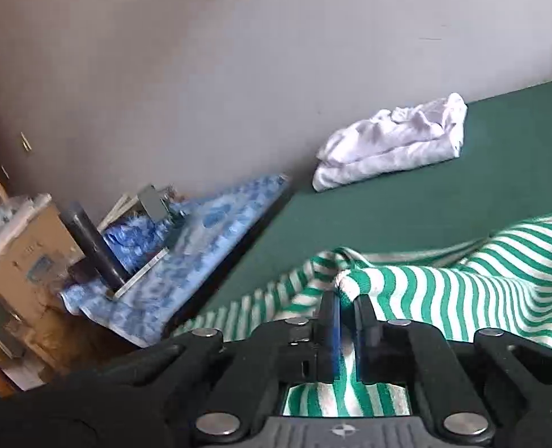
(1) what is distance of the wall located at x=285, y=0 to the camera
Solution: ~28.5 inches
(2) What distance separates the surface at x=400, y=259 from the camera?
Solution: ~15.9 inches
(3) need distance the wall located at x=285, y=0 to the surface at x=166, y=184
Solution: ~28.5 inches
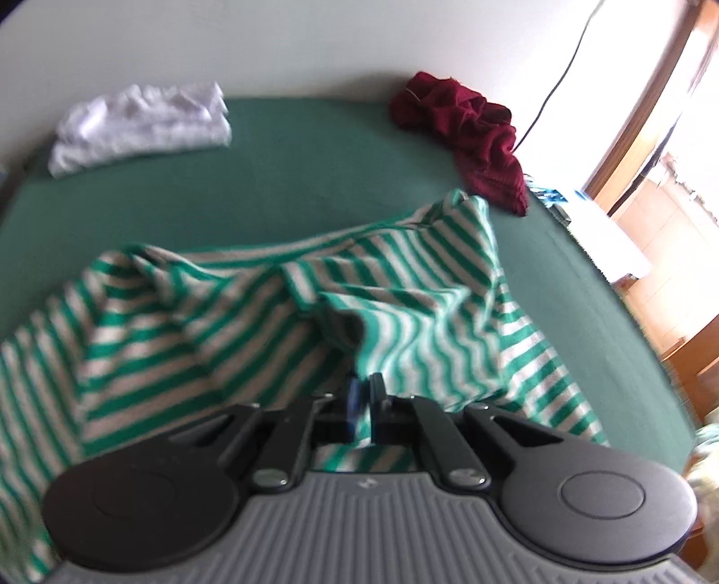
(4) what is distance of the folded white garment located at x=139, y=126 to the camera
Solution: ~11.9 inches
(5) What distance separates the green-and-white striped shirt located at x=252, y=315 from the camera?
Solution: ~8.5 inches
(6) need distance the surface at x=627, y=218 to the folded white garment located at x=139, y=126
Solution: ~112.7 inches
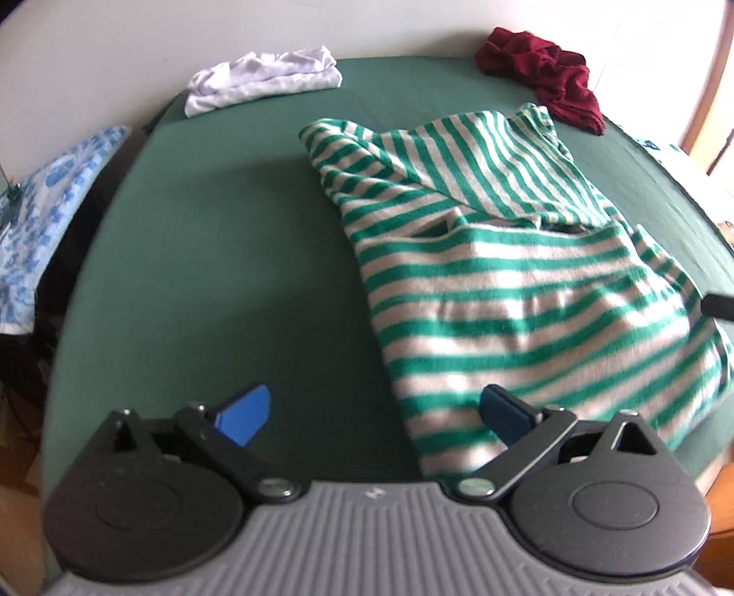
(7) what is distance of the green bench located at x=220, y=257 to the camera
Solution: ~9.5 inches
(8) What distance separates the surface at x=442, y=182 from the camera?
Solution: ~10.0 inches
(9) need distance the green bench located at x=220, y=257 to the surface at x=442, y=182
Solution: ~7.1 inches
